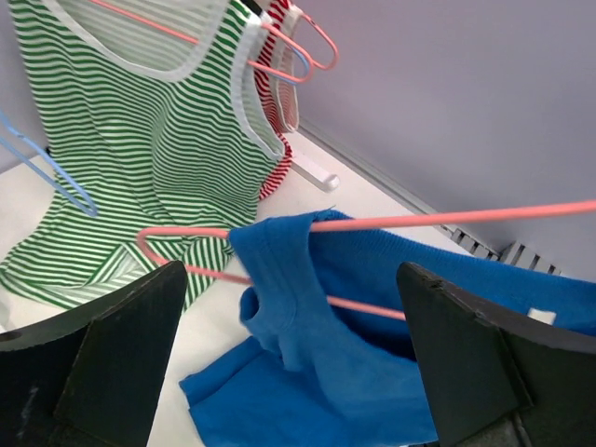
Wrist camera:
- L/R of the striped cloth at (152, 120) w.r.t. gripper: Left
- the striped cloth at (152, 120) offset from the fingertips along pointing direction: 14 in
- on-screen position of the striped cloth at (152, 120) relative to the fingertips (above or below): Above
